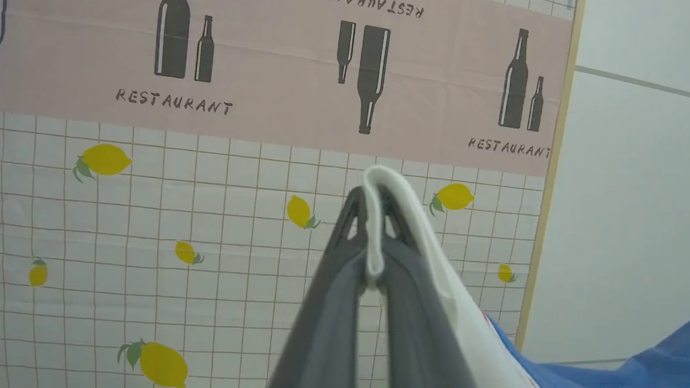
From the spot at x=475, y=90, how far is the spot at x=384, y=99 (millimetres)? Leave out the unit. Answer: 170
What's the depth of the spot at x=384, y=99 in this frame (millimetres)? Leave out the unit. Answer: 559
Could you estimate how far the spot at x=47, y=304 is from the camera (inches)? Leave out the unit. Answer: 21.7
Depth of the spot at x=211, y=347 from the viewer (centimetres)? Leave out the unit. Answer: 60.1
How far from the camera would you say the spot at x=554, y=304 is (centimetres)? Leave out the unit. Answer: 89.4
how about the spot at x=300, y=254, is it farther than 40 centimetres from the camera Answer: yes
